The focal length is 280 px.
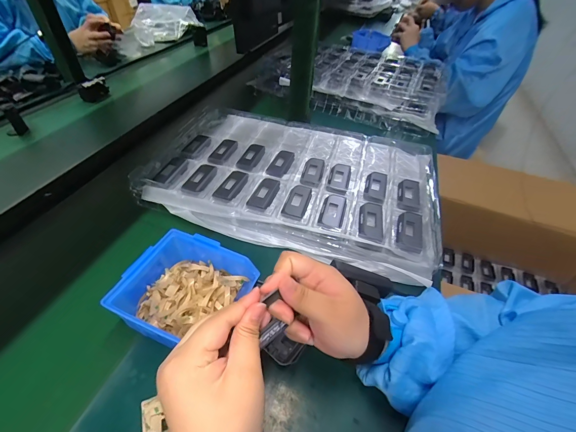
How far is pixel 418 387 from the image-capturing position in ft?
0.904

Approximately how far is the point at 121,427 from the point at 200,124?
51.5 centimetres

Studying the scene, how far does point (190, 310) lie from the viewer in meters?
0.327

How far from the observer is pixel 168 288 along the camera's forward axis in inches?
13.66

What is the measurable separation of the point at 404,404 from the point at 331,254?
205 millimetres

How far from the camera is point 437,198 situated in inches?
18.99

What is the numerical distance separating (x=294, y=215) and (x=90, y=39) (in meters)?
1.051

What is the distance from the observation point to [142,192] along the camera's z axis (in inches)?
18.67

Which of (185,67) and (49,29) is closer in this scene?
(49,29)

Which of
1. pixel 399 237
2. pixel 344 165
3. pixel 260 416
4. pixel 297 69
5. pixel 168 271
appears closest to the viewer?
pixel 260 416

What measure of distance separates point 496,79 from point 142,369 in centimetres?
108.9

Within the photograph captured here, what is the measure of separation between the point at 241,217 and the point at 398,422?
0.322 meters

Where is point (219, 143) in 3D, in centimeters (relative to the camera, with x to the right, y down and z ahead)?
(-14.0, -14.9, 58.0)

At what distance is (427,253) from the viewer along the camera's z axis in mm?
411

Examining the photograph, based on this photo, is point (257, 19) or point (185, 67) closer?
point (257, 19)

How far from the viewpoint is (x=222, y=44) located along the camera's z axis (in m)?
1.454

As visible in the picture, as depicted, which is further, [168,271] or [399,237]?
[399,237]

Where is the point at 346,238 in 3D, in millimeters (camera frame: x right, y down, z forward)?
(87, 33, 417)

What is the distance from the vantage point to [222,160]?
52.2 centimetres

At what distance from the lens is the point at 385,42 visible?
3.725 ft

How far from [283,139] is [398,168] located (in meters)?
0.236

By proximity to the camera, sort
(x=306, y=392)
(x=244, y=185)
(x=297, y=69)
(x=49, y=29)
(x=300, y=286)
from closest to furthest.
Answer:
(x=300, y=286) → (x=306, y=392) → (x=244, y=185) → (x=297, y=69) → (x=49, y=29)

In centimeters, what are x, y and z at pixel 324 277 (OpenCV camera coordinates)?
(3.4, 5.8, 26.5)
